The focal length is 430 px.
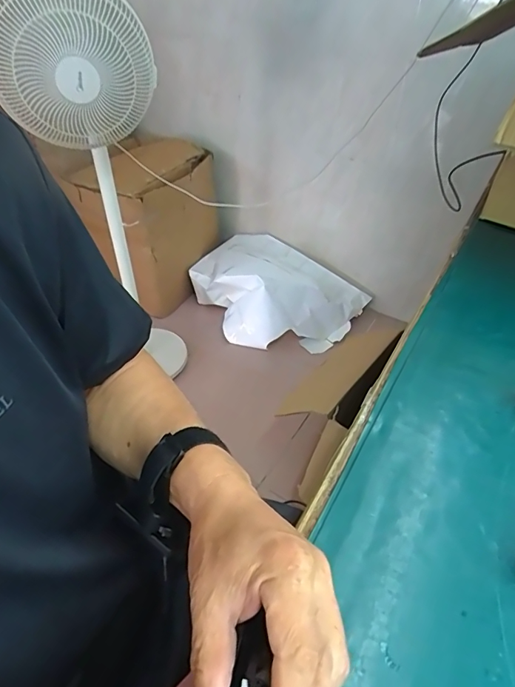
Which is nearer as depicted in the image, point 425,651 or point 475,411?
point 425,651

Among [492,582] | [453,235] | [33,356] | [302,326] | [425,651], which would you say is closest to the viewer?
[33,356]

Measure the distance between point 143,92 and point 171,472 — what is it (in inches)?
31.50

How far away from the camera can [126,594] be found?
1.074 feet

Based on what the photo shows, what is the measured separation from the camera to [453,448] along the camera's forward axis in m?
0.38

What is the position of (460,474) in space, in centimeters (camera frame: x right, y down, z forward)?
(17.1, 11.1, 36.2)

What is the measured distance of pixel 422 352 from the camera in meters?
0.47

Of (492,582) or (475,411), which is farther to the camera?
(475,411)

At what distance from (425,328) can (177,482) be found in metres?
0.34

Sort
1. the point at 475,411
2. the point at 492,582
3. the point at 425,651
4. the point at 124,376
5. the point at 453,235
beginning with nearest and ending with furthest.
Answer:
the point at 425,651 < the point at 492,582 < the point at 124,376 < the point at 475,411 < the point at 453,235

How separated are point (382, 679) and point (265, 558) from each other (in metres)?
0.12

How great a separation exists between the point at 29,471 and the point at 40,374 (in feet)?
0.18

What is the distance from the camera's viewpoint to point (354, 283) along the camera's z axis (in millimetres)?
1730

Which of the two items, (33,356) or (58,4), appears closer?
(33,356)

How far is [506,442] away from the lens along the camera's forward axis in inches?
15.49

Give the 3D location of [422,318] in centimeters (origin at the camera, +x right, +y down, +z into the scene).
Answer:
(20.0, -3.0, 52.1)

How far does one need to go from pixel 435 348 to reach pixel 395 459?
16.3 centimetres

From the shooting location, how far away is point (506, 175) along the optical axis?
66.6cm

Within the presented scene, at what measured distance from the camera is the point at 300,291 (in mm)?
1579

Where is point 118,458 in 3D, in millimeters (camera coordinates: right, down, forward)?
(-114, 95, 354)

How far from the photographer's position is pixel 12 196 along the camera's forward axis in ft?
0.72

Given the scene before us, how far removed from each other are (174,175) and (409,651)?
156.2cm

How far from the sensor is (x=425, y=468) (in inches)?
14.29
